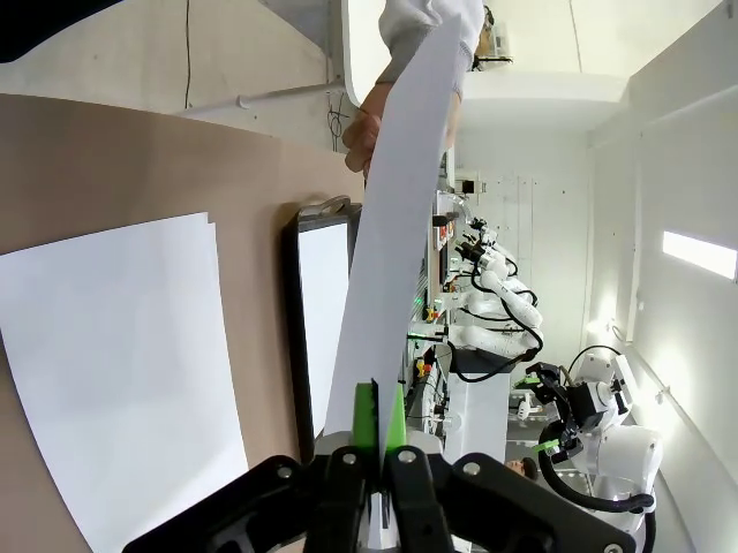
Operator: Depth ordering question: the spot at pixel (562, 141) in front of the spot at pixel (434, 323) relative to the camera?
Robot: No
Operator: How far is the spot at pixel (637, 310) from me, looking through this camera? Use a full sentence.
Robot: Seen from the camera, the spot at pixel (637, 310) lies at a depth of 3.48 meters.
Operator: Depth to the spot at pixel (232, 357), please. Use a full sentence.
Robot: The z-distance from the camera to the spot at pixel (232, 357) is 0.39 meters.
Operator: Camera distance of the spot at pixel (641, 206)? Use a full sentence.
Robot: The distance from the camera to the spot at pixel (641, 206) is 3.31 meters.
